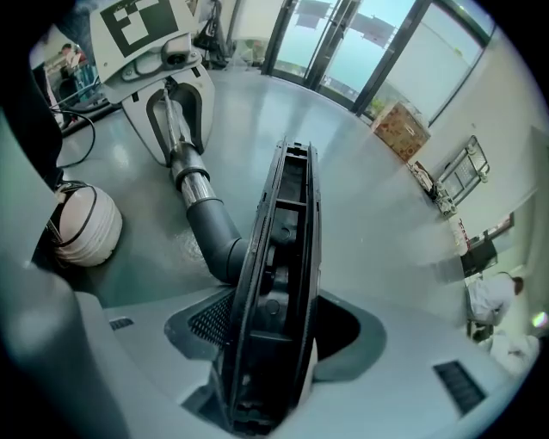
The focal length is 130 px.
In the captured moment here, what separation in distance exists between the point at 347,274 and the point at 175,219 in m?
0.27

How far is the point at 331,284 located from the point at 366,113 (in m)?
2.35

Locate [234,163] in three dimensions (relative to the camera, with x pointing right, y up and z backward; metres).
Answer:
(-0.076, 0.106, -0.231)

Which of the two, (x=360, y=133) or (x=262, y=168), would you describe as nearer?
(x=262, y=168)

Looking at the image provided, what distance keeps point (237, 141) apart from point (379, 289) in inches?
16.79

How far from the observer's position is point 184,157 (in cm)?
13.5

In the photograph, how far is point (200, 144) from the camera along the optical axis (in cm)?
15.2

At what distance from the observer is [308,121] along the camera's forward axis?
0.49 meters

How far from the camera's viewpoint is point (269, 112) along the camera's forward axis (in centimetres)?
42.7

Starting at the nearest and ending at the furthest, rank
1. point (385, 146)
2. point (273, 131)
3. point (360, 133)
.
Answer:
point (273, 131), point (360, 133), point (385, 146)

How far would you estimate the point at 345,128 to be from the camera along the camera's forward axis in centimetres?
66.1

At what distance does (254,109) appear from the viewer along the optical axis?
1.336 feet

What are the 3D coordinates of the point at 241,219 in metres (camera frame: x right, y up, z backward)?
(-0.047, -0.001, -0.180)

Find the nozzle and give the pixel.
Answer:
(279, 275)

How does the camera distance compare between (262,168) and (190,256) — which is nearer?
(190,256)

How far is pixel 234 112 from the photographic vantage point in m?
0.36

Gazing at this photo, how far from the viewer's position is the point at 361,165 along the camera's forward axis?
0.42m

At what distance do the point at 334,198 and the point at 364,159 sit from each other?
0.39 m
